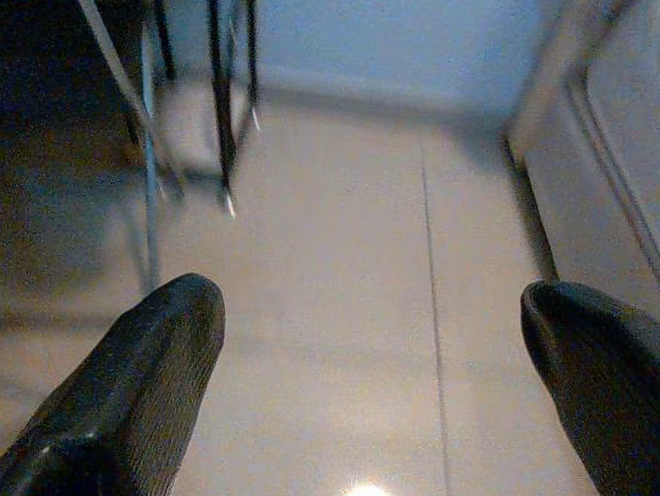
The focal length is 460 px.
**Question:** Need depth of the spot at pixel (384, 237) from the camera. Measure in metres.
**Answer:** 0.962 metres

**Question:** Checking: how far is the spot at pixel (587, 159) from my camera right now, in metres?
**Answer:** 0.825 metres

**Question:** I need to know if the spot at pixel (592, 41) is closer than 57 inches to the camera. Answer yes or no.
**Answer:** Yes

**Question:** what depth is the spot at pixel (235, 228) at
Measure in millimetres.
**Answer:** 944 millimetres

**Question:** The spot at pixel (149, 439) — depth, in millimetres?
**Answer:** 65 millimetres

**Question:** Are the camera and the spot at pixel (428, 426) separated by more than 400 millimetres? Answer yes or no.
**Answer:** Yes

